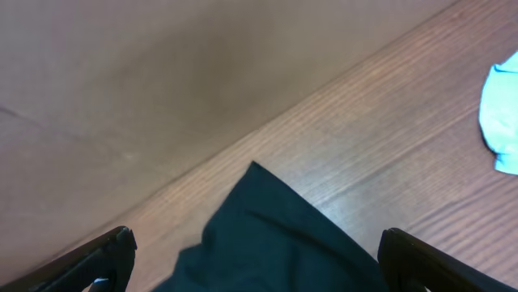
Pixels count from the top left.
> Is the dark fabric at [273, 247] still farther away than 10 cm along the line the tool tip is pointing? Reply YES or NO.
YES
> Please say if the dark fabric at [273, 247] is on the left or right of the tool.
right
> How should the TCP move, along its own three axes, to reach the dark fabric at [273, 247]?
right by 2.4 cm, down by 22.6 cm and forward by 21.7 cm
